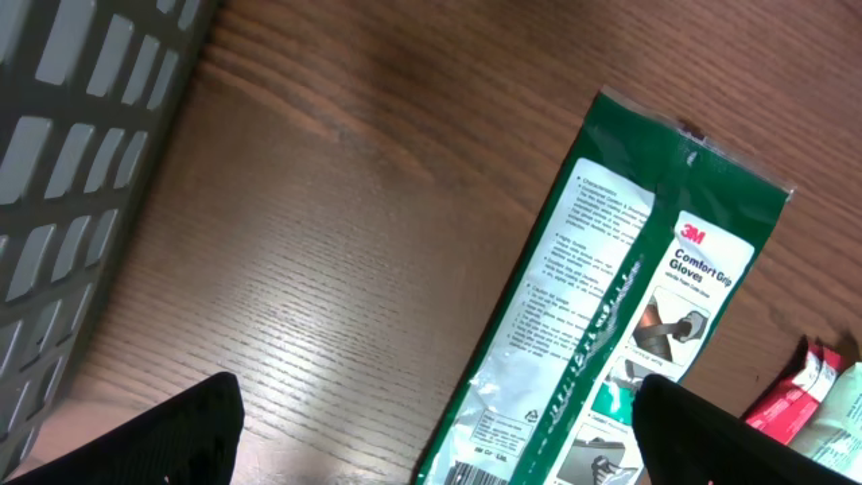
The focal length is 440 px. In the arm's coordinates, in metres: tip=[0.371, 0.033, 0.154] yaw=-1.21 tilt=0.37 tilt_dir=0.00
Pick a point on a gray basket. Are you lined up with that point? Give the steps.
Gray basket: pixel (97, 54)
Where the gripper would land: (394, 271)
Error right in the picture ≈ -0.098 m
Error up in the picture ≈ 0.087 m
Picture right, in the arm's axes = (cos(yaw), sin(yaw)) = (cos(-1.21), sin(-1.21)) = (0.353, -0.936)
Picture up, in the arm's axes = (-sin(yaw), cos(yaw)) = (0.936, 0.353)
Move = error right * picture right + error up * picture up = -0.098 * (0.353, -0.936) + 0.087 * (0.936, 0.353) = (0.047, 0.122) m
Goal = tip + move = (0.371, 0.033) + (0.047, 0.122) = (0.418, 0.155) m
Length of the move = sqrt(0.047^2 + 0.122^2) = 0.131 m
Lined up (within 0.02 m)? 0.131 >= 0.02, so no
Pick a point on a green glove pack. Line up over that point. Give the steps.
Green glove pack: pixel (660, 214)
Where the gripper would land: (394, 271)
Error right in the picture ≈ 0.153 m
Error up in the picture ≈ 0.034 m
Picture right, in the arm's axes = (cos(yaw), sin(yaw)) = (cos(-1.21), sin(-1.21)) = (0.353, -0.936)
Picture up, in the arm's axes = (-sin(yaw), cos(yaw)) = (0.936, 0.353)
Move = error right * picture right + error up * picture up = 0.153 * (0.353, -0.936) + 0.034 * (0.936, 0.353) = (0.086, -0.131) m
Goal = tip + move = (0.371, 0.033) + (0.086, -0.131) = (0.457, -0.098) m
Length of the move = sqrt(0.086^2 + (-0.131)^2) = 0.157 m
Lined up before the move (within 0.02 m)? 0.157 >= 0.02, so no
